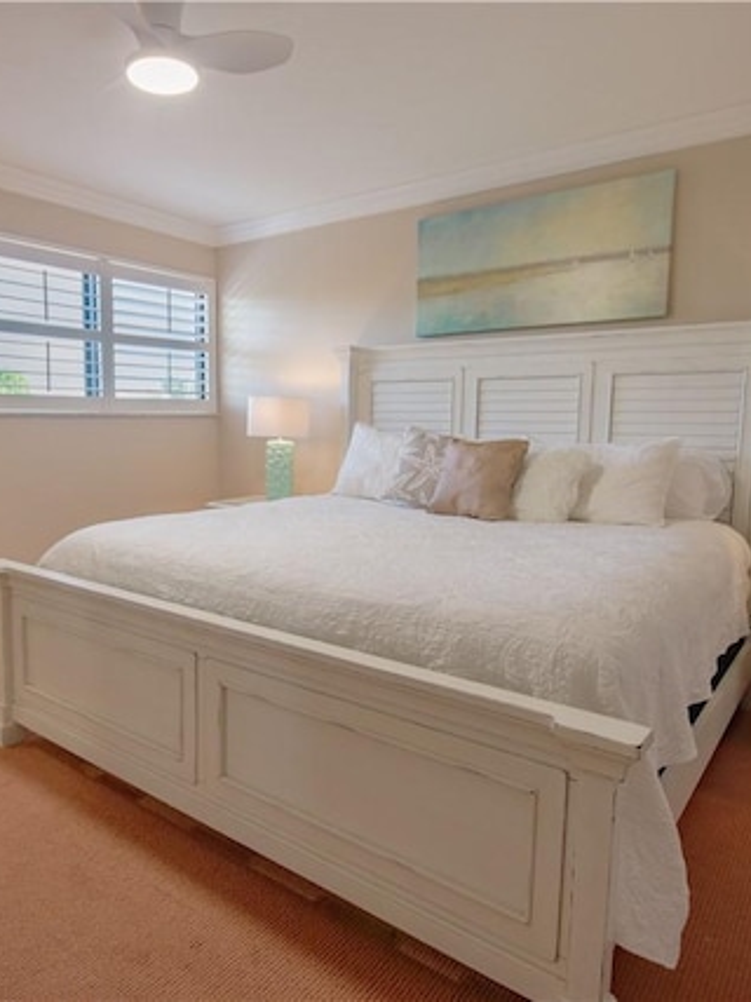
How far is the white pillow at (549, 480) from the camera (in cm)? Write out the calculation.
Endpoints: (518, 479), (592, 478)
Actual size ≈ 29.2 cm
Size in pixels = sqrt((592 - 518)^2 + (479 - 478)^2) = 74 px
Focal length ≈ 710 px
Distance from the camera = focal length * actual size / size in pixels = 710 * 29.2 / 74 = 280.2 cm
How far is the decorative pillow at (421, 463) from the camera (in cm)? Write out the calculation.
Endpoints: (431, 431), (407, 504)
Actual size ≈ 33.7 cm
Size in pixels = sqrt((431 - 407)^2 + (504 - 431)^2) = 77 px
Distance from the camera = focal length * actual size / size in pixels = 710 * 33.7 / 77 = 310.7 cm
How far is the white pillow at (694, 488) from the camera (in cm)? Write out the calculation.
Endpoints: (692, 448), (692, 520)
Actual size ≈ 29.3 cm
Size in pixels = 520 - 448 = 72 px
Distance from the camera = focal length * actual size / size in pixels = 710 * 29.3 / 72 = 288.9 cm
